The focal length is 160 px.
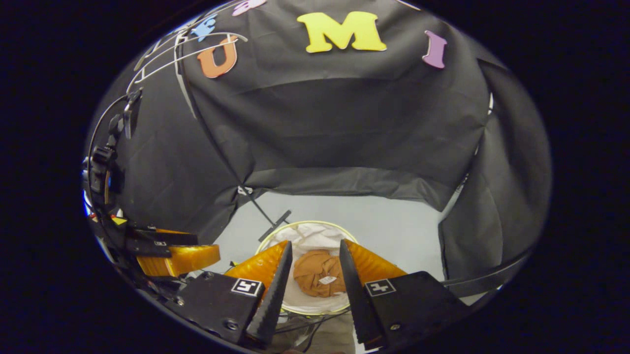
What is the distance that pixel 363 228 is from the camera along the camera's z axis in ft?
3.423

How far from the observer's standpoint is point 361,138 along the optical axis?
30.85 inches

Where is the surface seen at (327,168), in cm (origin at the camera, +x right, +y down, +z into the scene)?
(6.7, -9.5, 105.2)

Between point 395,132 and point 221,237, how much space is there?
58.95 inches

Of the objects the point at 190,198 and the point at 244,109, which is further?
the point at 190,198

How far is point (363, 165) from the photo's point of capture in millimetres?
951

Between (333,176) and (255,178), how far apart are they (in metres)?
0.578

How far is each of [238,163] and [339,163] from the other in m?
0.656

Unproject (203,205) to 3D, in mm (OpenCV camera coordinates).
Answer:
(-944, 234, 1048)

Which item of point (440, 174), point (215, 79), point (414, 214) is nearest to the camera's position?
point (215, 79)

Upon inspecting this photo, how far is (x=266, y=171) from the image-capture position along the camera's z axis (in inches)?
42.96

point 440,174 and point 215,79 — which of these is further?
point 440,174

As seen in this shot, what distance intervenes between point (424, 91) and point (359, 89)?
12.77 inches

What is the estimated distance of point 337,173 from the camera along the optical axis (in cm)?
108.4

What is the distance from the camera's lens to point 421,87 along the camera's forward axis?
0.473m

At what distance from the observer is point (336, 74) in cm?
51.4

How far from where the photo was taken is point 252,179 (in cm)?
112.0
